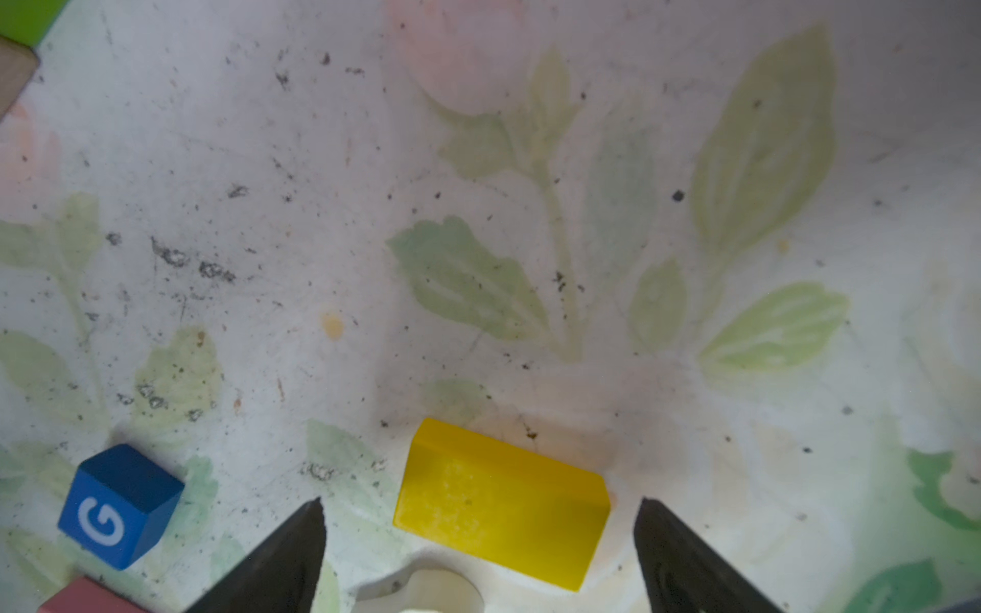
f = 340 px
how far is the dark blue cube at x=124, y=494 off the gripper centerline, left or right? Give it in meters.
Left 0.12 meters.

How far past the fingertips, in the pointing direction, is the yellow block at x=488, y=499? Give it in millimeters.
Approximately 7 millimeters.

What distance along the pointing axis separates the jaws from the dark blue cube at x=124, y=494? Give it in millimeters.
Approximately 22 millimeters.

